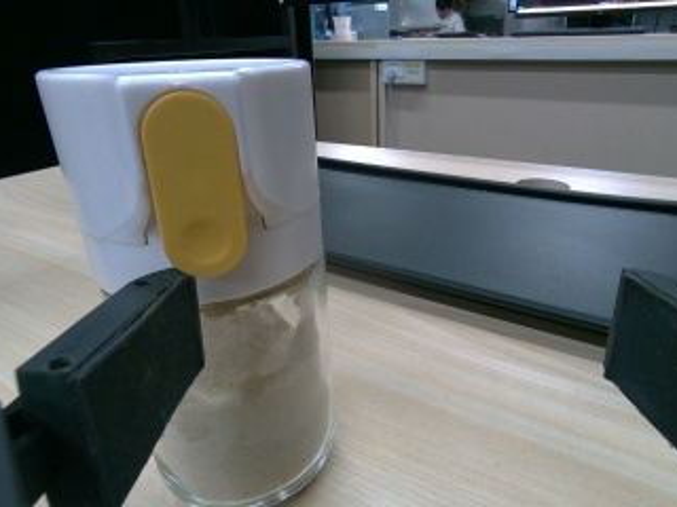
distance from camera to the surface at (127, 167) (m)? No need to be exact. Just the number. 0.10
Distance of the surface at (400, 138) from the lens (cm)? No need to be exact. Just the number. 176
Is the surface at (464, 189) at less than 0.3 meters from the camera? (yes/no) No
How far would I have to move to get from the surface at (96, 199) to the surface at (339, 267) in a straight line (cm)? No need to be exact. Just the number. 21
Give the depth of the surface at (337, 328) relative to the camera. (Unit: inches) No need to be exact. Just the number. 10
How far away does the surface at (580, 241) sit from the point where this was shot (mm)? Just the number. 316
